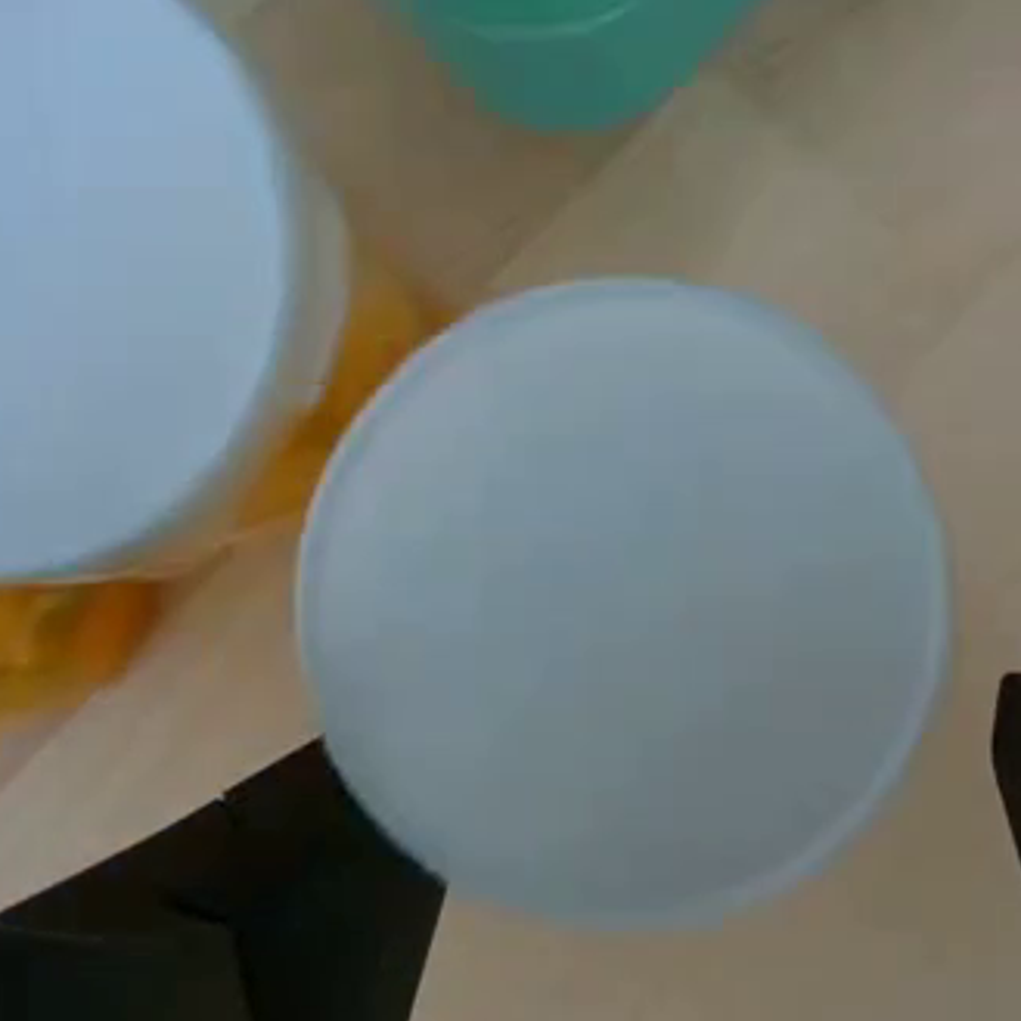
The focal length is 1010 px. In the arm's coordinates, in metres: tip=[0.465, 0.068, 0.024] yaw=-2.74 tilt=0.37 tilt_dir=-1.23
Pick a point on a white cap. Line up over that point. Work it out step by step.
White cap: at (619, 597)
Spot straight below the gripper: (726, 730)
Offset right in the picture ≈ -0.012 m
Offset up in the picture ≈ 0.015 m
Picture right, in the arm's axes = (cos(yaw), sin(yaw)) = (cos(-2.74), sin(-2.74)) = (-0.920, -0.391)
Picture up, in the arm's axes = (-sin(yaw), cos(yaw)) = (0.391, -0.920)
Move = offset right * picture right + offset up * picture up = -0.012 * (-0.920, -0.391) + 0.015 * (0.391, -0.920) = (0.017, -0.009) m
Goal = tip + move = (0.465, 0.068) + (0.017, -0.009) = (0.482, 0.059) m
Distance to move = sqrt(0.017^2 + (-0.009)^2) = 0.019 m
Lined up already (within 0.02 m)? 0.019 < 0.02, so yes
